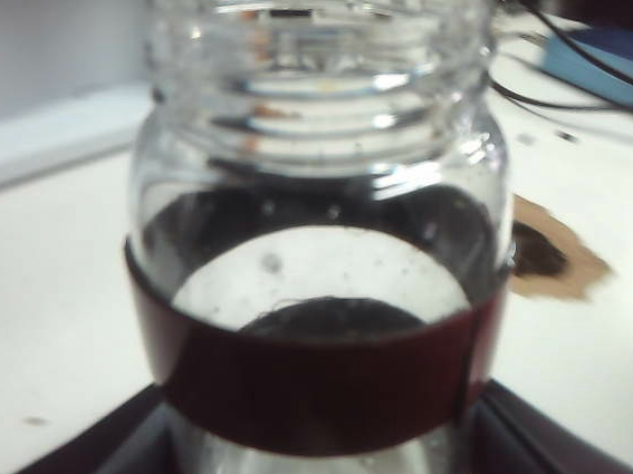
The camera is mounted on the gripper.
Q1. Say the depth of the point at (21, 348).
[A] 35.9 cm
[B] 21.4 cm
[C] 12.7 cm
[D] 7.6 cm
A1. [B] 21.4 cm

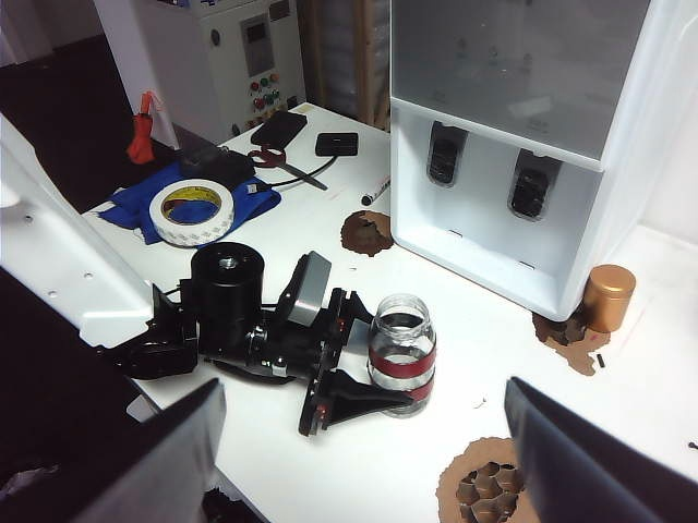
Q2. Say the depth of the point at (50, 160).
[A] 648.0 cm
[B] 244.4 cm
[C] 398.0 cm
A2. [B] 244.4 cm

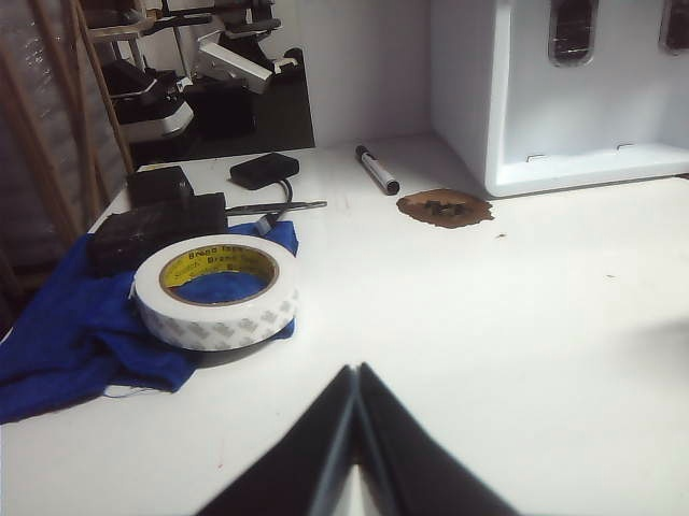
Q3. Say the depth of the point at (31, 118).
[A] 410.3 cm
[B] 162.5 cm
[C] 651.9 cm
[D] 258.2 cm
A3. [B] 162.5 cm

